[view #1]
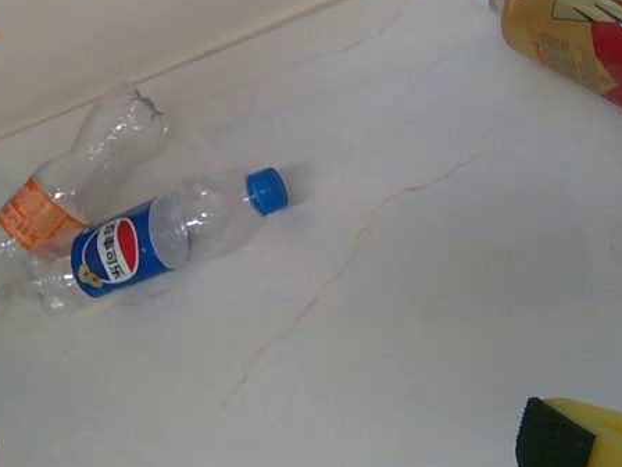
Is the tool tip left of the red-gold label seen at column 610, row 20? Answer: yes
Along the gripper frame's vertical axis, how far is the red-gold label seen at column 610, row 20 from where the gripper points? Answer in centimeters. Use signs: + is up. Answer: +4.4
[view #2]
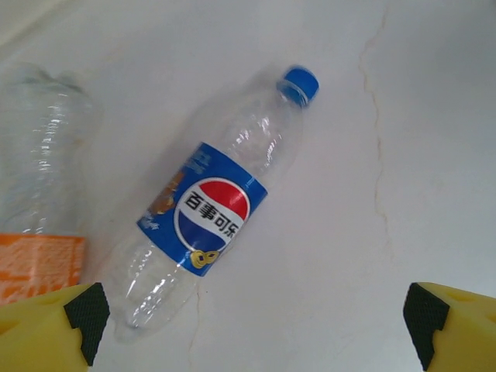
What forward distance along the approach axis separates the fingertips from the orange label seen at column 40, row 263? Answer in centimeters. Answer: 8.6
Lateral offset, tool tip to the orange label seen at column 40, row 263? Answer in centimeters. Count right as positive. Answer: -13.9
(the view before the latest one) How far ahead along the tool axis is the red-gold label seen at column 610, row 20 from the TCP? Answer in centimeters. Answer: 21.6
